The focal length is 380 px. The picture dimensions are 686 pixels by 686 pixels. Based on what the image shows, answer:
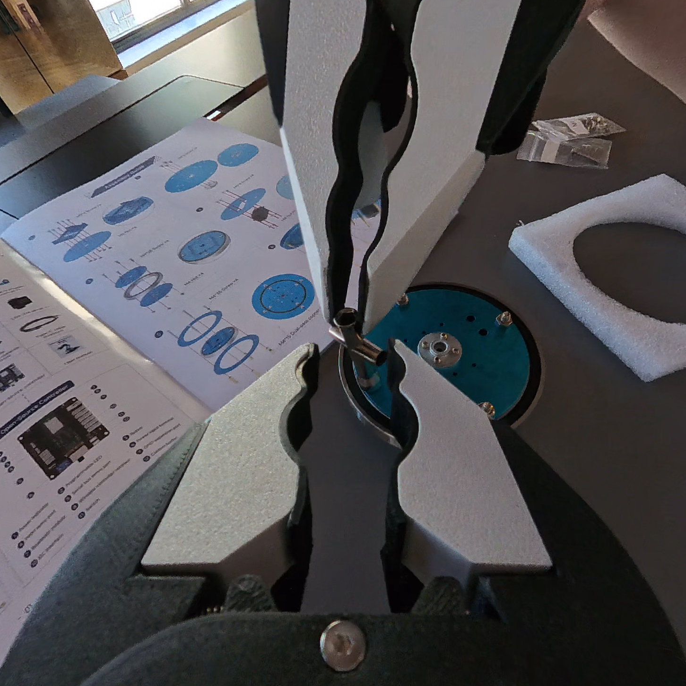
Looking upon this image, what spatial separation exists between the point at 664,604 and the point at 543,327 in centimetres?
13.3

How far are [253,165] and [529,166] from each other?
0.223 metres

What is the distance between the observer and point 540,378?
16.5 centimetres

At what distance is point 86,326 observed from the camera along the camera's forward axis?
0.244 metres

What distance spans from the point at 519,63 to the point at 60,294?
288 mm

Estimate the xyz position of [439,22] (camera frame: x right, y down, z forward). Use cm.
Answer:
(2.5, -8.0, 10.6)

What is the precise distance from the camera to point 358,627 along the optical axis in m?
0.048

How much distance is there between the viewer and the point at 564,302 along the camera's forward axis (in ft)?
0.708

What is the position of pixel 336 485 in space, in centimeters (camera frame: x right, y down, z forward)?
(-0.2, 6.7, 17.0)

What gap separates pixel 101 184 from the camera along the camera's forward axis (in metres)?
0.351

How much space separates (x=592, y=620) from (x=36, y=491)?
0.214 meters

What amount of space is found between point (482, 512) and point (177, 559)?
0.181ft

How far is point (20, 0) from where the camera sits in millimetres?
3128

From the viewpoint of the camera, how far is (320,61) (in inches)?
4.72

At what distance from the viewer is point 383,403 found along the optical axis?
6.54 inches

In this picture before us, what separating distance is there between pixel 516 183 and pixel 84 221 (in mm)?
332

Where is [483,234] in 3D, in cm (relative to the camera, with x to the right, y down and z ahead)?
(9.5, -7.0, 26.1)

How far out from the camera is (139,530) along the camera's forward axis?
0.220ft
